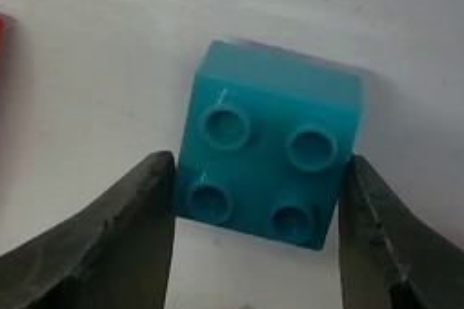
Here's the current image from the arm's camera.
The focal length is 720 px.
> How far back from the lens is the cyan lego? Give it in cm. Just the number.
14
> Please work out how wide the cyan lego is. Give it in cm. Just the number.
3
